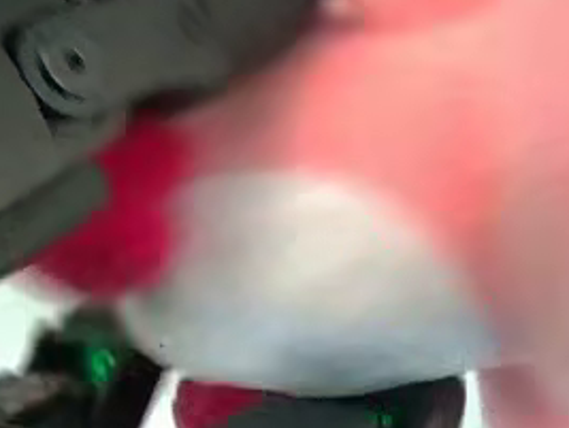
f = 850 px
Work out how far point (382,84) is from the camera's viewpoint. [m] 0.104 metres
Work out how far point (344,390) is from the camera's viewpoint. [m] 0.116 metres
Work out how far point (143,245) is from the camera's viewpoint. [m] 0.104 metres
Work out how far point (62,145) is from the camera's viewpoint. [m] 0.087 metres
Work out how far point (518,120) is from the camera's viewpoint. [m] 0.094 metres
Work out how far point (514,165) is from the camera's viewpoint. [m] 0.094 metres
